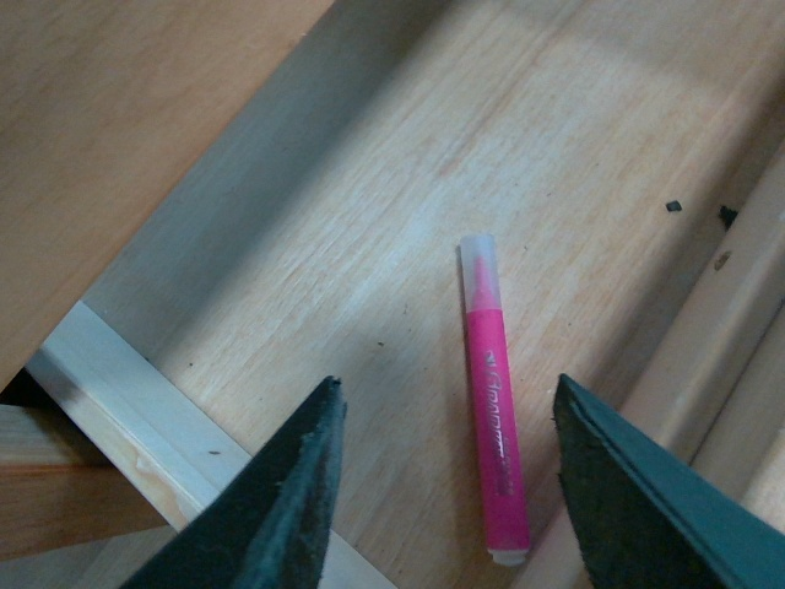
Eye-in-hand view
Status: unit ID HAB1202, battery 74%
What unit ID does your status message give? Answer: HAB1202
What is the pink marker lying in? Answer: a wooden drawer
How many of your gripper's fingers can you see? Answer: I can see two gripper fingers.
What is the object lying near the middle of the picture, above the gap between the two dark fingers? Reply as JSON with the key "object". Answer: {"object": "pink marker"}
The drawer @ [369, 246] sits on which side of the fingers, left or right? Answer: Left.
